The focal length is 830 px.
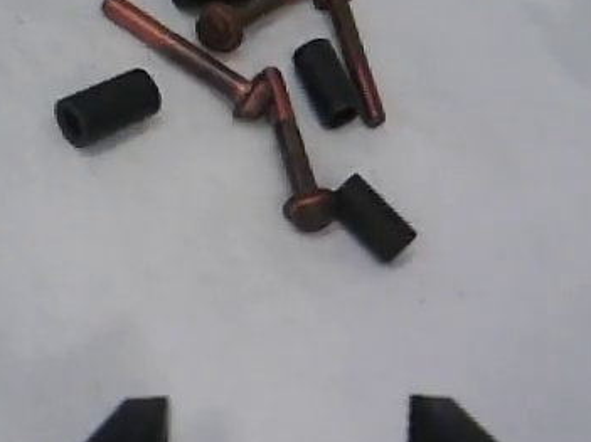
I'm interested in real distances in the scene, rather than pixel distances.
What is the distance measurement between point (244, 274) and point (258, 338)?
0.03 metres

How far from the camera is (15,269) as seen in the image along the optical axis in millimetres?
269

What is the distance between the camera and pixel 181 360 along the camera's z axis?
0.904 feet

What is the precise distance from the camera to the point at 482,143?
38.6 centimetres

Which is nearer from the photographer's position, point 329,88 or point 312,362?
point 312,362

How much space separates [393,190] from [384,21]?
9.9 centimetres

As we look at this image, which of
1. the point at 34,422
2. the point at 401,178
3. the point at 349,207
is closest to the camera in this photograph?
the point at 34,422

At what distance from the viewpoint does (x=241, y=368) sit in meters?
0.28

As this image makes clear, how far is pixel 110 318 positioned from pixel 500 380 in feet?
0.50

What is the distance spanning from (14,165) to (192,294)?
7.6cm

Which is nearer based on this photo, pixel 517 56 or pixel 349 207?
pixel 349 207

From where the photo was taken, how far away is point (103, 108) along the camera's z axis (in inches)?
11.66

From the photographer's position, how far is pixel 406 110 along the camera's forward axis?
1.240 feet

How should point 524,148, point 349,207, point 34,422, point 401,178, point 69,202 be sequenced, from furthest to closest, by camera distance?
point 524,148, point 401,178, point 349,207, point 69,202, point 34,422

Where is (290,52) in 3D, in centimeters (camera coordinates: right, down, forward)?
(-0.2, -7.4, 36.7)

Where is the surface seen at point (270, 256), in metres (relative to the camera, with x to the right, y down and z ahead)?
(-0.009, 0.013, 0.310)

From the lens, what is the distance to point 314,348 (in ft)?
0.98

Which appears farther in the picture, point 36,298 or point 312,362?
point 312,362

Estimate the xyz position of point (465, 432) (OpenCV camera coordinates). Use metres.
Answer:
(0.021, 0.026, 0.102)

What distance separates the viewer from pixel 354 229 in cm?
32.4

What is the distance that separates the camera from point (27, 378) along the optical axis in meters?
0.25

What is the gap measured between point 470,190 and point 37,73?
187 mm

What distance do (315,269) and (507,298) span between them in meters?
0.09
